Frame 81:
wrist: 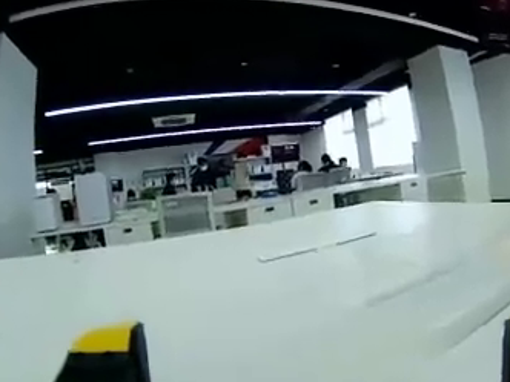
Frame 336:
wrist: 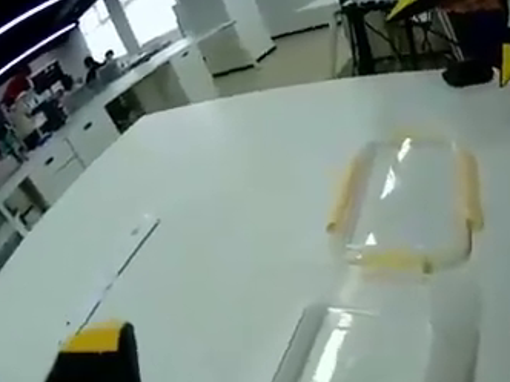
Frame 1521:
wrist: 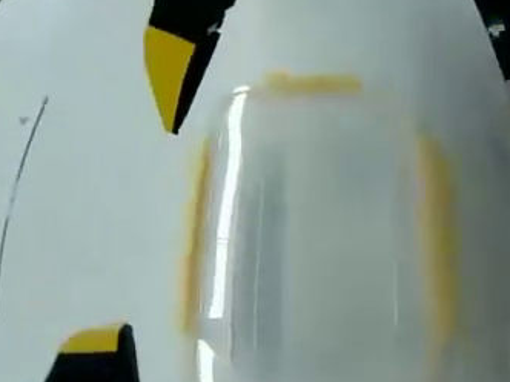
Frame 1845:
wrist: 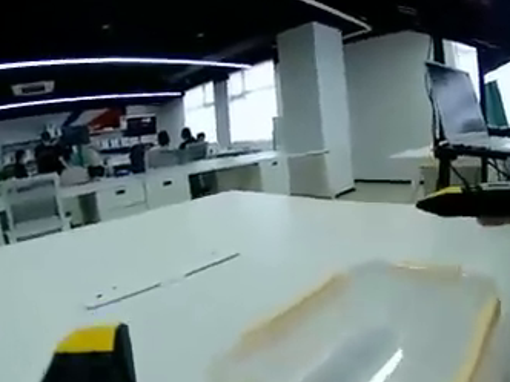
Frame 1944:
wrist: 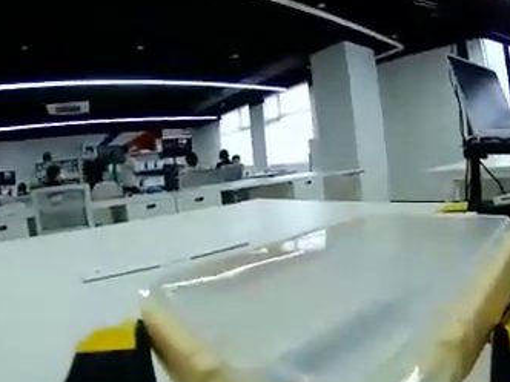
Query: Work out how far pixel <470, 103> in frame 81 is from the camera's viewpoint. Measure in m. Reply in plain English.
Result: From the lens, pixel <470, 103> in frame 81 is about 3.77 m away.
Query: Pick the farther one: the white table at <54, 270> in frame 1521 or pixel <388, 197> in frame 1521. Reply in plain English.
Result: Between the white table at <54, 270> in frame 1521 and pixel <388, 197> in frame 1521, the more distant from the lens is the white table at <54, 270> in frame 1521.
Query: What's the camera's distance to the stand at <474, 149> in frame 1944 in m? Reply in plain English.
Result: From the look of it, the stand at <474, 149> in frame 1944 is 0.68 m from the camera.
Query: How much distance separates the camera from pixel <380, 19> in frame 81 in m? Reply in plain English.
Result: From where the picture was taken, pixel <380, 19> in frame 81 is about 3.35 m away.
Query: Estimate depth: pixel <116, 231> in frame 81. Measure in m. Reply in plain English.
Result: From where the picture was taken, pixel <116, 231> in frame 81 is about 2.32 m away.
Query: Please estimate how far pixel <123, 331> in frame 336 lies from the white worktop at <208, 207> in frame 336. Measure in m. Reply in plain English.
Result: The 3D distance between pixel <123, 331> in frame 336 and the white worktop at <208, 207> in frame 336 comes to 0.39 m.
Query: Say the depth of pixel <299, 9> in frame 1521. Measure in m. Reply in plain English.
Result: Measured from the camera, pixel <299, 9> in frame 1521 is 0.33 m away.
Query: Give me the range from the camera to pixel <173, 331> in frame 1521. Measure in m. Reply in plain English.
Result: The depth of pixel <173, 331> in frame 1521 is 0.24 m.
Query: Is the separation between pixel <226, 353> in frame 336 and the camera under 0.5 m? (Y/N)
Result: Y
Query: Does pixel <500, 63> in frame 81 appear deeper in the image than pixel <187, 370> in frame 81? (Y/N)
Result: Y
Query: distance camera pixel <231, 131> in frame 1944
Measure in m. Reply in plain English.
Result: Looking through the camera, pixel <231, 131> in frame 1944 is about 6.07 m away.
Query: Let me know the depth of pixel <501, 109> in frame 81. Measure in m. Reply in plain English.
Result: The distance from the camera to pixel <501, 109> in frame 81 is 3.76 m.
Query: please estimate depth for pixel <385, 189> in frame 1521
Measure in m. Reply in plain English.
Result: The estimated depth of pixel <385, 189> in frame 1521 from the camera is 0.24 m.
